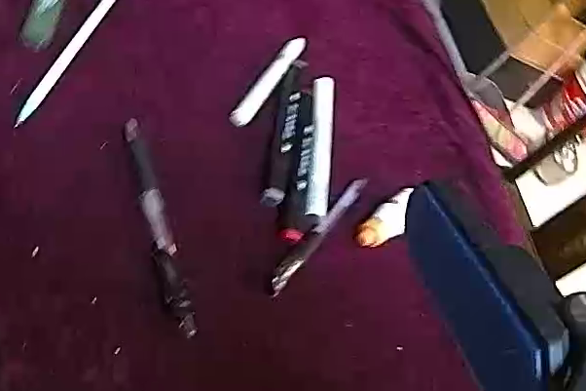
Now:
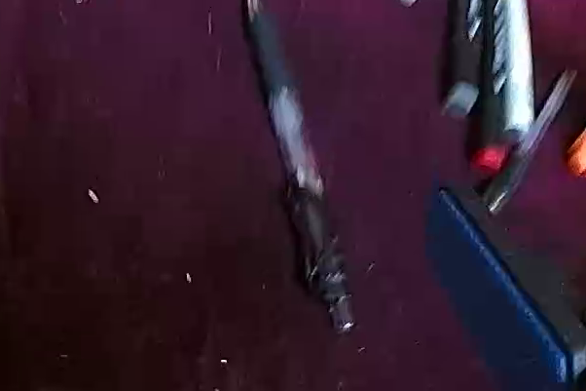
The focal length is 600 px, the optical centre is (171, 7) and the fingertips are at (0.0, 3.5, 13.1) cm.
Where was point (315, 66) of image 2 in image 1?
[173, 174]
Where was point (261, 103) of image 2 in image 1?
[135, 197]
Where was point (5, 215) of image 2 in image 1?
out of view
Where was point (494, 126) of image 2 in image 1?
[296, 214]
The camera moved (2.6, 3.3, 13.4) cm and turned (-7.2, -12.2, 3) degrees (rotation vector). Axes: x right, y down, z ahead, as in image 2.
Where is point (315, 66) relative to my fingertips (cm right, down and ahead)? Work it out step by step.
Match in image 1: (173, 174)
Lens distortion: too large to triangulate
Depth ≈ 25.5 cm
Right of the camera ≈ 6.3 cm
Down from the camera ≈ 2.6 cm
Offset = (right, down, depth) − fingertips = (6.3, 2.6, 25.5) − (0.0, 3.5, 13.1) = (6.3, -0.9, 12.4) cm
Between the fingers? no
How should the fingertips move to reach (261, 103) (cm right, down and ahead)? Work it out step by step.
Match in image 1: (135, 197)
Lens distortion: too large to triangulate
Depth ≈ 23.7 cm
Right of the camera = (x − centre x) × depth / focal length = (261 − 171) × 23.7 / 600 = 3.6 cm
Down from the camera = (y − centre y) × depth / focal length = (103 − 7) × 23.7 / 600 = 3.8 cm
Offset = (right, down, depth) − fingertips = (3.6, 3.8, 23.7) − (0.0, 3.5, 13.1) = (3.6, 0.3, 10.6) cm
Between the fingers? no
